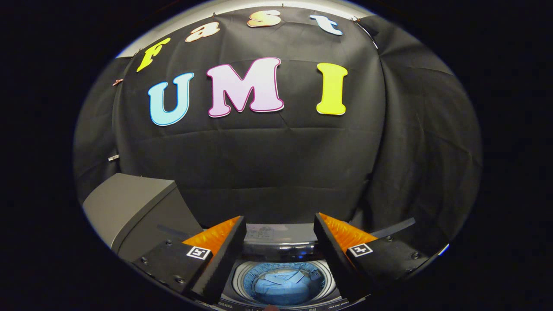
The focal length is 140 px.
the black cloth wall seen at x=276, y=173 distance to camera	70.1 centimetres
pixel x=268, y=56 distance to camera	47.7 centimetres
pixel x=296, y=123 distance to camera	61.2 centimetres
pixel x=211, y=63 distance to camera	46.0 centimetres
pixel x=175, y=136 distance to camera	58.8 centimetres
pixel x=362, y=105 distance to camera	58.1 centimetres
